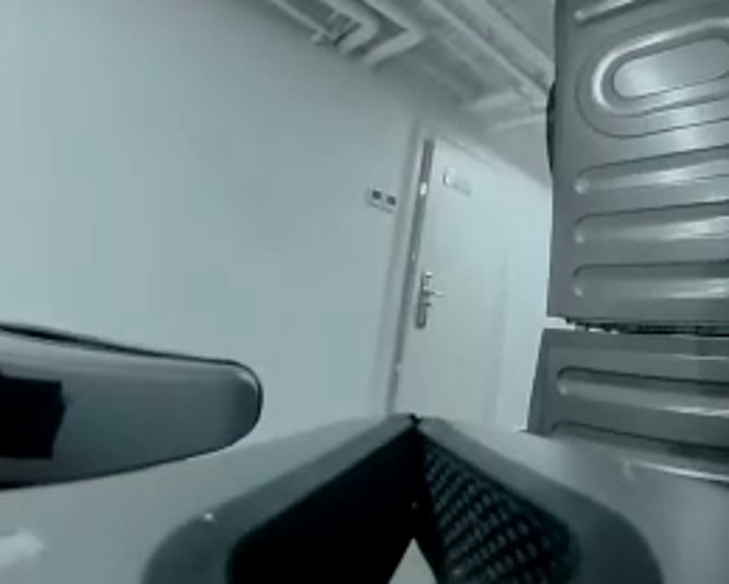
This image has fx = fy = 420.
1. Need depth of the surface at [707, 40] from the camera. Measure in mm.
Approx. 485 mm.
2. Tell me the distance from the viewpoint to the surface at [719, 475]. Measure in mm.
Approx. 460 mm.
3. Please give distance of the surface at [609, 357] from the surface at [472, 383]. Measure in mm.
Approx. 2240 mm.
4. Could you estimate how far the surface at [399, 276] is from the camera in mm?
Approx. 2383 mm.
